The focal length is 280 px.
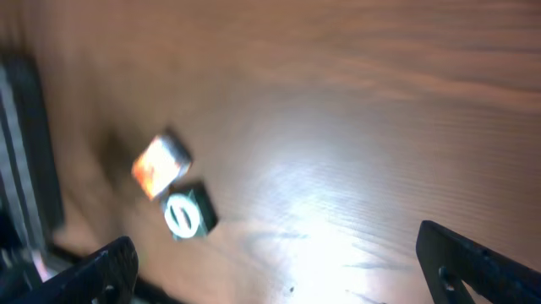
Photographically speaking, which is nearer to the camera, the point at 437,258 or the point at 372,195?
the point at 437,258

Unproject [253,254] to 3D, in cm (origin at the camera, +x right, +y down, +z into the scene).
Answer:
(-2.0, 14.2, 37.5)

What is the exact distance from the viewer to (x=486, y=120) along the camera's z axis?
0.238m

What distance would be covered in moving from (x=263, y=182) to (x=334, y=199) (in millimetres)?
87

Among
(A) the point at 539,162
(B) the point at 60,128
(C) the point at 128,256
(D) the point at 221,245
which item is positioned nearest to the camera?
(C) the point at 128,256

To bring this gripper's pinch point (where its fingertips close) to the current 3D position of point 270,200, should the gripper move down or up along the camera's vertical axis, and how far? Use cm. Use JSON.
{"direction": "down", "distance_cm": 2.7}

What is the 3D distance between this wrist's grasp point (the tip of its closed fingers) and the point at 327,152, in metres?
0.216

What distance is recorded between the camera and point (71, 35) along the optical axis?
38.7 cm

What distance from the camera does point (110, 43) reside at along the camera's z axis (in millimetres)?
365

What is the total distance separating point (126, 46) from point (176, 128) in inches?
4.93

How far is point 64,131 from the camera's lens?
0.448m

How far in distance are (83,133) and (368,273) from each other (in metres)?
0.460

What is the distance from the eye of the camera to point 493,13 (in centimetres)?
21.8

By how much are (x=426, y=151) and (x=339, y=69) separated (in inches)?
4.55

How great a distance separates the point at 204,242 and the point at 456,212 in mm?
317

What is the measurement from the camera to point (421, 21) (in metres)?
0.236

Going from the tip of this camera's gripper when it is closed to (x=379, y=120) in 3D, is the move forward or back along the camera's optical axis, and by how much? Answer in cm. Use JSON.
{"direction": "forward", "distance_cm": 17.5}

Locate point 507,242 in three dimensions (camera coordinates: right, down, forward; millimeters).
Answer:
(228, 87, 258)

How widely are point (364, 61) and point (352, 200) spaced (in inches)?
5.78

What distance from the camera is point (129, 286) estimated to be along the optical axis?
89 millimetres

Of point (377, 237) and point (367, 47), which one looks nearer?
point (367, 47)

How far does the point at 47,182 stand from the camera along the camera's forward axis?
0.474 metres

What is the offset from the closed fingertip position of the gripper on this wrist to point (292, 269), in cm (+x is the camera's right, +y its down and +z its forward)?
(3.3, 12.1, 26.2)

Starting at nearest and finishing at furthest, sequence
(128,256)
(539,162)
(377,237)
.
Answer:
(128,256) < (539,162) < (377,237)

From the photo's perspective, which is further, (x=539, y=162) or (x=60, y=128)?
(x=60, y=128)

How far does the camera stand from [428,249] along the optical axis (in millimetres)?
85

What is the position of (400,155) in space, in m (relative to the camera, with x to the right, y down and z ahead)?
(0.132, 0.005, 0.272)
